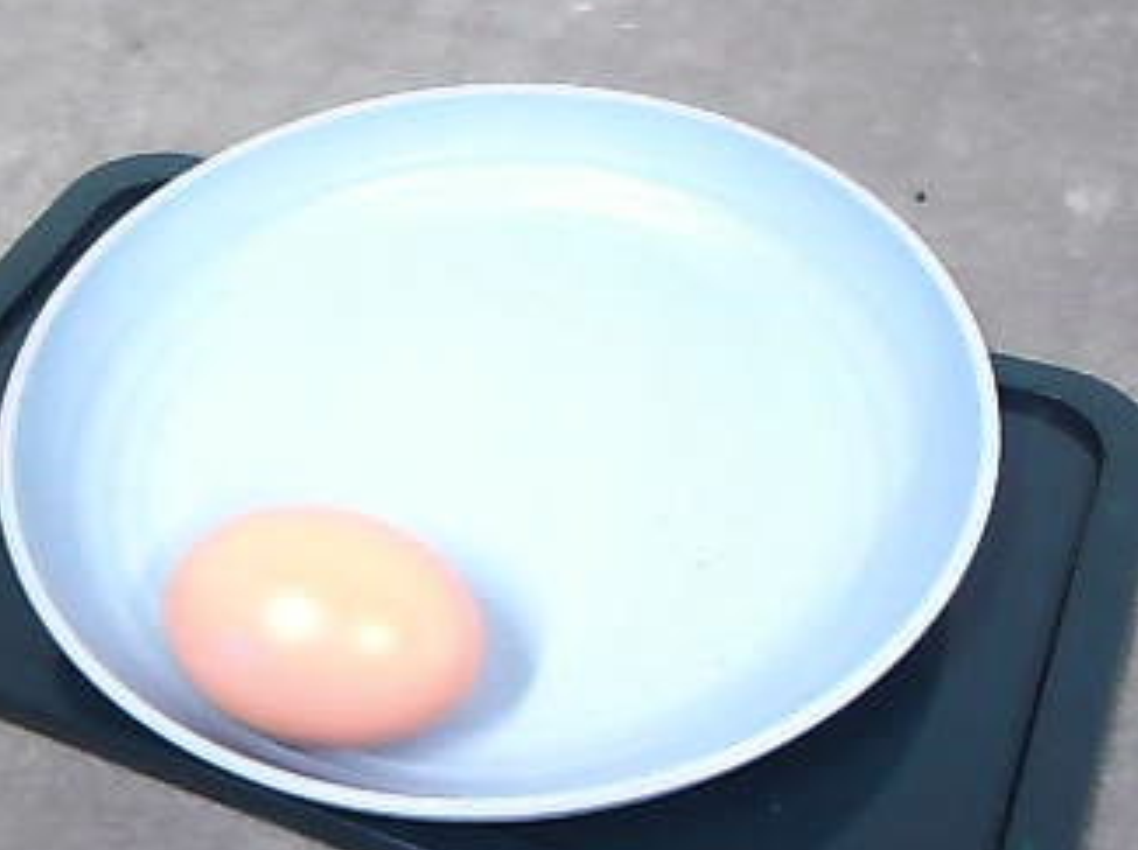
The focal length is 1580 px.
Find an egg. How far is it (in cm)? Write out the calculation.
Location: (320, 624)
Endpoints: (166, 627), (481, 627)
Apparent size = 481 − 166 = 315 px
Physical size ≈ 5.6 cm
Distance from the camera = focal length × physical size ÷ apparent size = 1580 × 5.6 ÷ 315 = 28.1 cm
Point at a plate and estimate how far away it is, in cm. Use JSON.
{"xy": [600, 341], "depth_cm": 35.9}
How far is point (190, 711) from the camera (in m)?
0.284
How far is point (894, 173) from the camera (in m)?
0.410
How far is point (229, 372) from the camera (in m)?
0.357
